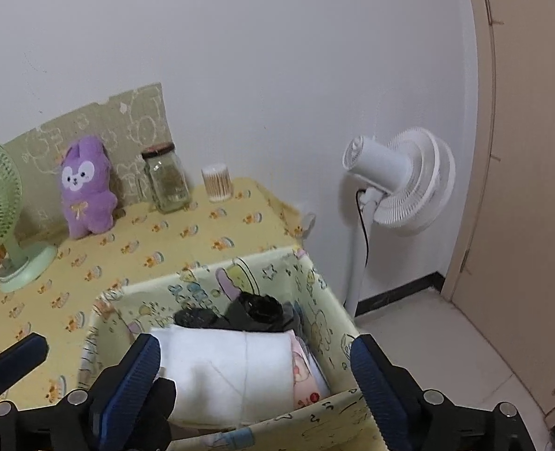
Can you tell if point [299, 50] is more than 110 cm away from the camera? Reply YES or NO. NO
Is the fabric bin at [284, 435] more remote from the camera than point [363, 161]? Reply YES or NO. NO
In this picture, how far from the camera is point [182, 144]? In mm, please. 643 mm
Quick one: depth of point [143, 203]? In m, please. 0.656 m
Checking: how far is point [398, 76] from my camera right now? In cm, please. 72.9 cm
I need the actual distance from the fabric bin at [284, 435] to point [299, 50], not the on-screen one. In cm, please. 74.6 cm
